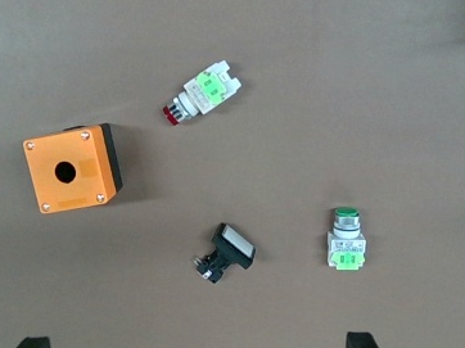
The distance between the lens and the orange box is 49 cm.
The real width of the orange box is roughly 8 cm.
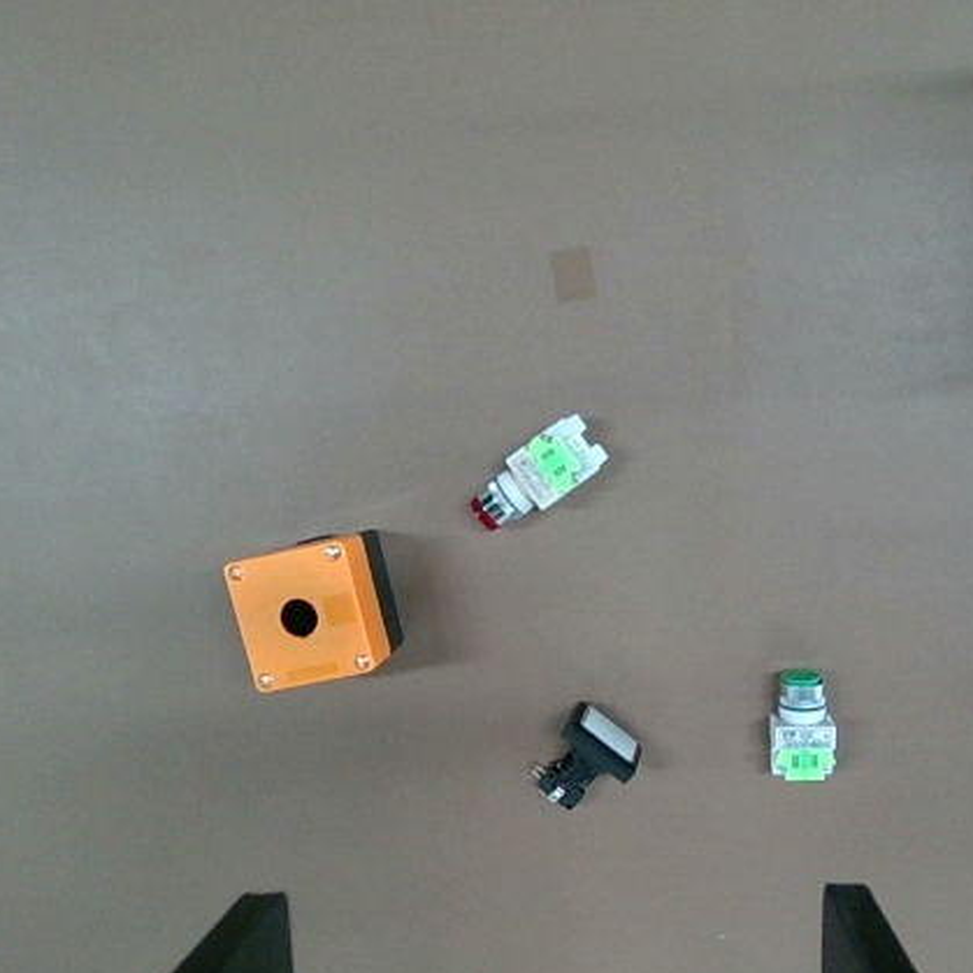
The distance between the lens and the orange box is 50 cm.
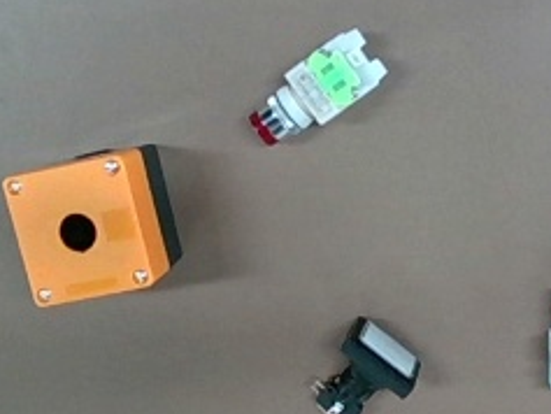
The distance between the lens and the orange box is 50 cm.
